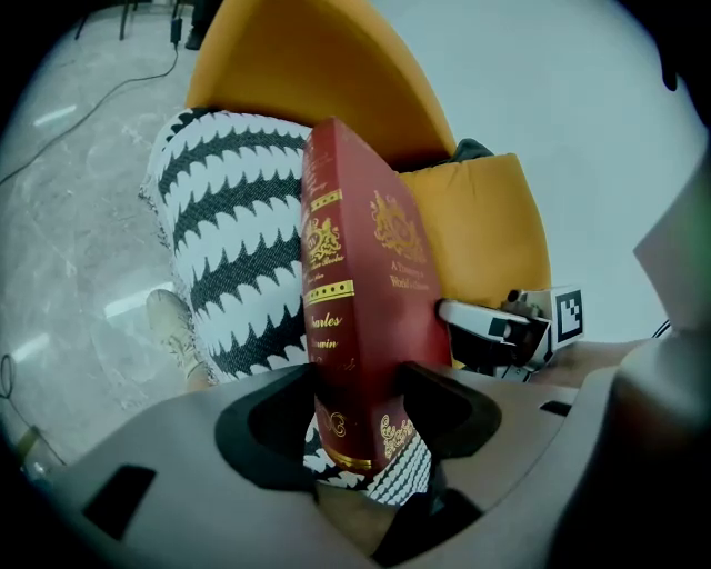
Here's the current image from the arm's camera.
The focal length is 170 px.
From the lens, the spot at pixel (393, 167) is about thirty-seven centimetres away.
From the lens, the spot at pixel (367, 439) is about seven centimetres away.
From the lens, the spot at pixel (498, 319) is about fourteen centimetres away.
